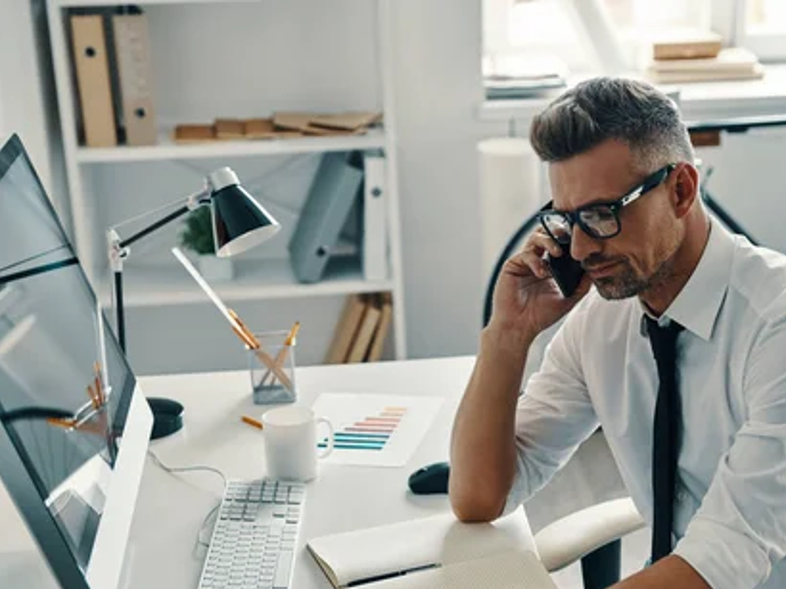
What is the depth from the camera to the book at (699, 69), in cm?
404.7
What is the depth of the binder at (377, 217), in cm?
366.0
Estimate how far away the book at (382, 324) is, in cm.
382.6
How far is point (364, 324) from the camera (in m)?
3.81
